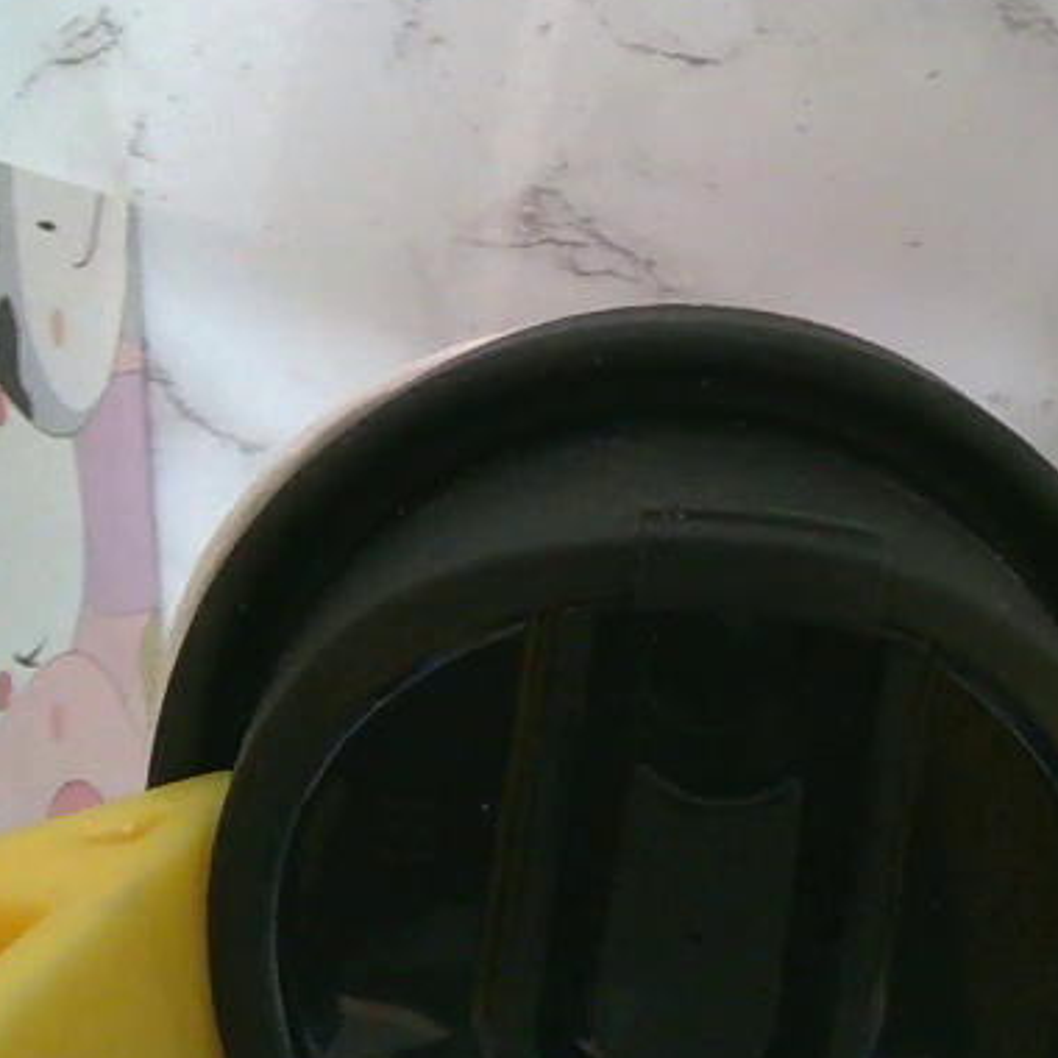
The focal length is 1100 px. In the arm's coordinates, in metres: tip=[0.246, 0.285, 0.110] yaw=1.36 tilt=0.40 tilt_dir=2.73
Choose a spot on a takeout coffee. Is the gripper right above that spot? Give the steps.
Takeout coffee: pixel (680, 711)
Where the gripper would land: (684, 829)
Gap right in the image ≈ -0.002 m
Gap up in the image ≈ 0.016 m
Image right, in the arm's axes = (cos(yaw), sin(yaw)) = (cos(1.36), sin(1.36)) = (0.209, 0.978)
Image up, in the arm's axes = (-sin(yaw), cos(yaw)) = (-0.978, 0.209)
Move = gap right × image right + gap up × image up = -0.002 × (0.209, 0.978) + 0.016 × (-0.978, 0.209) = (-0.016, 0.001) m
Goal = tip + move = (0.246, 0.285) + (-0.016, 0.001) = (0.230, 0.286) m
Length of the move = √((-0.016)² + 0.001²) = 0.016 m
Lined up (within 0.02 m)? 0.016 < 0.02, so yes
